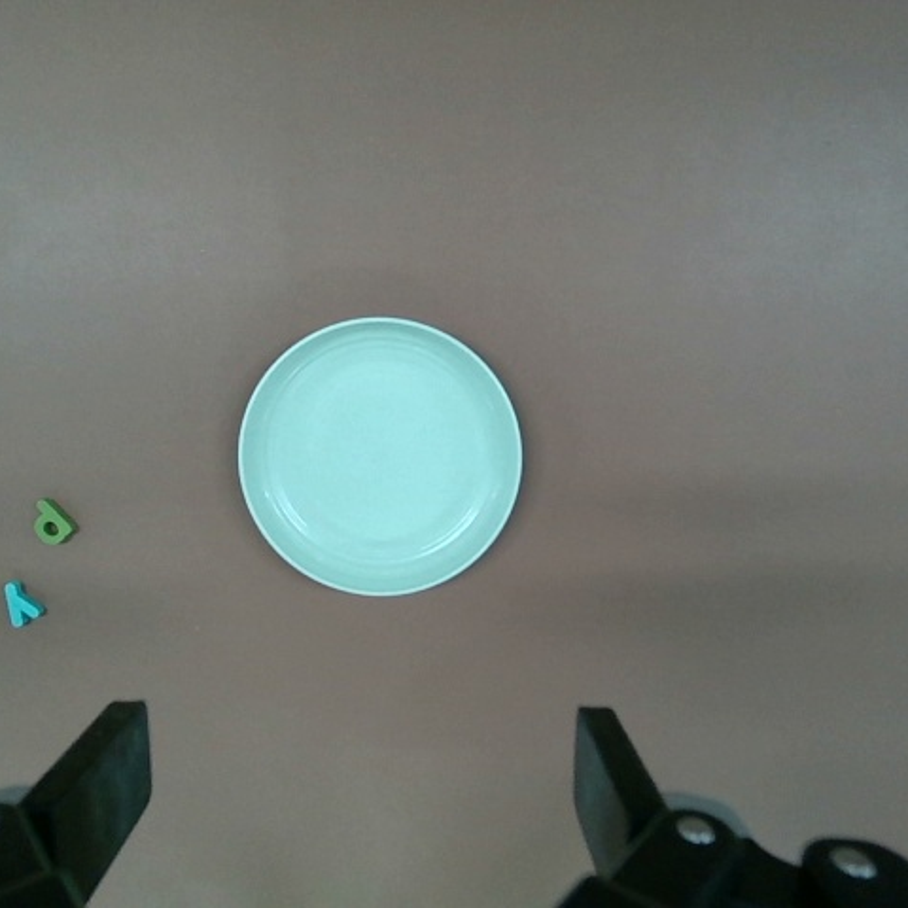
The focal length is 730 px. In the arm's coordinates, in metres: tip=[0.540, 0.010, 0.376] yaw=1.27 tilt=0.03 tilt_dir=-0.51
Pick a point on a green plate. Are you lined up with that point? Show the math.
Green plate: pixel (379, 458)
Going straight down, the gripper lands at: (400, 464)
Offset right in the picture ~ -0.015 m
Offset up in the picture ~ 0.005 m
Picture right, in the arm's axes = (cos(yaw), sin(yaw)) = (cos(1.27), sin(1.27)) = (0.296, 0.955)
Picture up, in the arm's axes = (-sin(yaw), cos(yaw)) = (-0.955, 0.296)
Move = offset right * picture right + offset up * picture up = -0.015 * (0.296, 0.955) + 0.005 * (-0.955, 0.296) = (-0.009, -0.013) m
Goal = tip + move = (0.540, 0.010) + (-0.009, -0.013) = (0.531, -0.003) m
Length of the move = sqrt((-0.009)**2 + (-0.013)**2) = 0.016 m
Lined up (within 0.02 m)? 0.016 < 0.02, so yes
